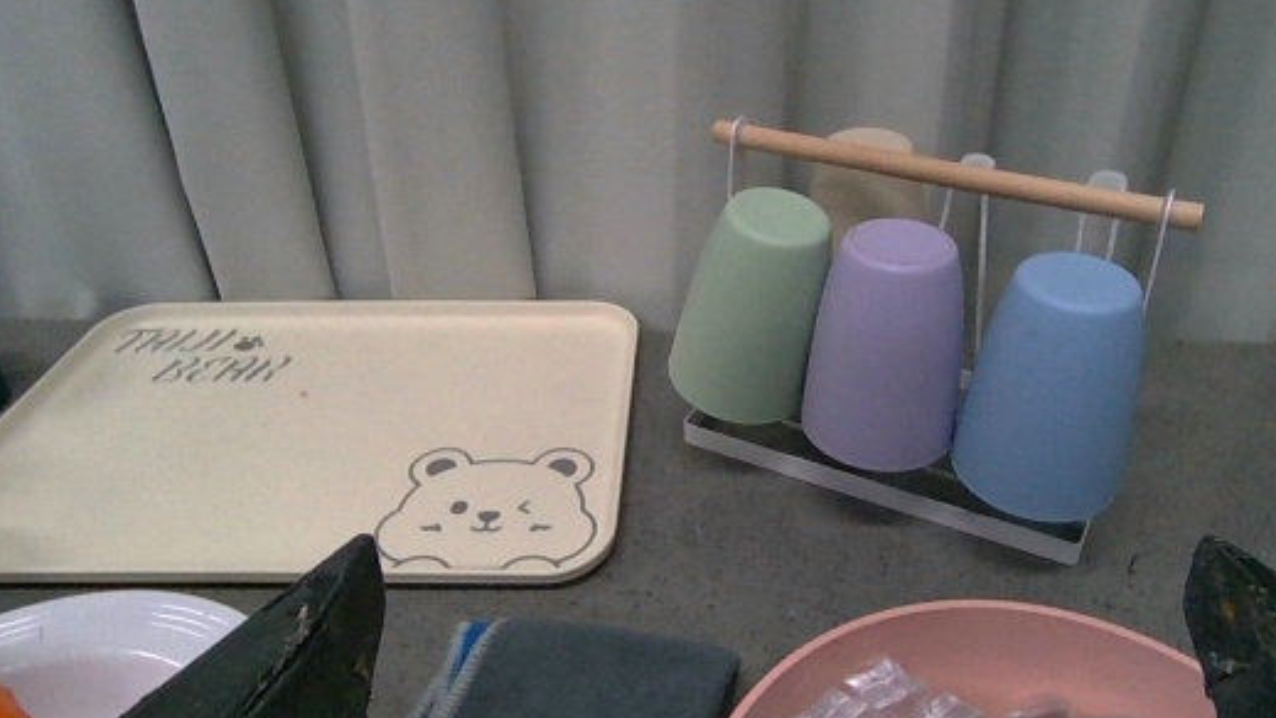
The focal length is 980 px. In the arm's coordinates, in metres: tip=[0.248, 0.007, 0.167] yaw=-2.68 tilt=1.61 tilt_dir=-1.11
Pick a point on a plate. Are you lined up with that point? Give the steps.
Plate: at (79, 660)
Where the gripper would land, going straight down: below the image
Offset right in the image ≈ -0.280 m
Offset up in the image ≈ 0.234 m
Image right, in the arm's axes = (cos(yaw), sin(yaw)) = (cos(-2.68), sin(-2.68)) = (-0.895, -0.445)
Image up, in the arm's axes = (-sin(yaw), cos(yaw)) = (0.445, -0.895)
Move = offset right · image right + offset up · image up = -0.280 · (-0.895, -0.445) + 0.234 · (0.445, -0.895) = (0.355, -0.085) m
New position = tip + move = (0.248, 0.007) + (0.355, -0.085) = (0.603, -0.078) m
Length of the move = √(0.355² + (-0.085)²) = 0.365 m
Lined up (within 0.02 m)? 0.365 ≥ 0.02, so no
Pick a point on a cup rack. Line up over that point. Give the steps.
Cup rack: at (933, 495)
Where the gripper would land, going straight down: below the image
Offset right in the image ≈ 0.116 m
Offset up in the image ≈ 0.343 m
Image right, in the arm's axes = (cos(yaw), sin(yaw)) = (cos(-2.68), sin(-2.68)) = (-0.895, -0.445)
Image up, in the arm's axes = (-sin(yaw), cos(yaw)) = (0.445, -0.895)
Move = offset right · image right + offset up · image up = 0.116 · (-0.895, -0.445) + 0.343 · (0.445, -0.895) = (0.049, -0.359) m
New position = tip + move = (0.248, 0.007) + (0.049, -0.359) = (0.297, -0.352) m
Length of the move = √(0.049² + (-0.359)²) = 0.362 m
Lined up before moving (within 0.02 m)? 0.362 ≥ 0.02, so no
